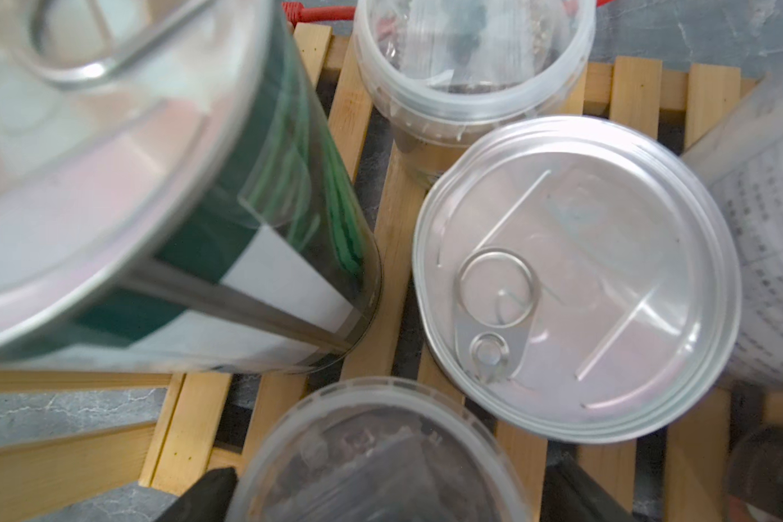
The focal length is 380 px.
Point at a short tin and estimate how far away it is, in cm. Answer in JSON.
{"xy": [577, 275], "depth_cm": 9.7}
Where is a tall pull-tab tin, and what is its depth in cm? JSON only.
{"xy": [35, 158], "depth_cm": 4.8}
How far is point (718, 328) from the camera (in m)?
0.089
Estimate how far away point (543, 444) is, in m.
0.142
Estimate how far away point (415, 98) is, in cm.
10.7
